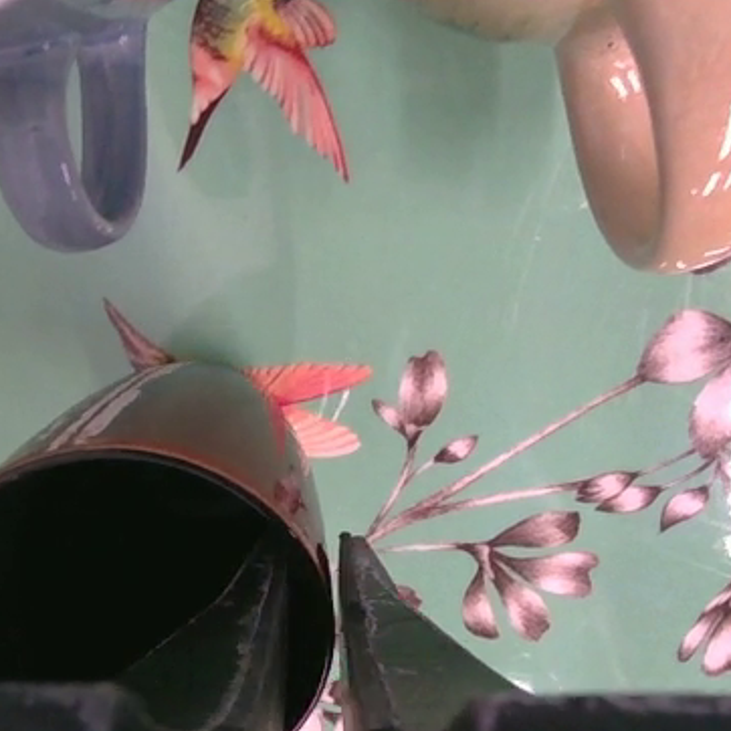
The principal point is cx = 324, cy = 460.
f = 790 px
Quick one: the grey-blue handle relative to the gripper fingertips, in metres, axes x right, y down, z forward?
-0.037, -0.058, -0.025

